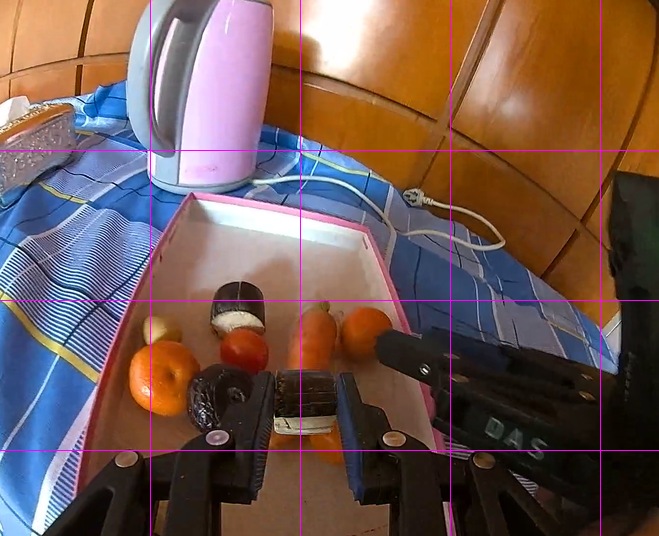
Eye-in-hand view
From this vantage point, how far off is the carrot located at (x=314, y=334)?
18.2 centimeters
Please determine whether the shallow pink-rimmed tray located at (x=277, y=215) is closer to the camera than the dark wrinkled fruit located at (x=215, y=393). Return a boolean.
false
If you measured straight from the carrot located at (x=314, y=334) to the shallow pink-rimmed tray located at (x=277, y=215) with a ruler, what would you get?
14.8 centimeters
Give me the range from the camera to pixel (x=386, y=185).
48.4 centimeters
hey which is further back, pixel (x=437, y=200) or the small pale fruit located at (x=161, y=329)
pixel (x=437, y=200)
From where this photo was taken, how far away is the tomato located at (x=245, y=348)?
16.1 centimeters
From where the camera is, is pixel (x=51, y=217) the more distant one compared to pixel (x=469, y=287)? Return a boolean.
false
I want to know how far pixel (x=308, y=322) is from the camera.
19.0 centimeters
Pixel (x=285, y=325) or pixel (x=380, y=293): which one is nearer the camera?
pixel (x=285, y=325)
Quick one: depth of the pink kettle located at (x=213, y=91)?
24.9 centimeters
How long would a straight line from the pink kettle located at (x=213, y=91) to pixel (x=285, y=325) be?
23.9 centimeters
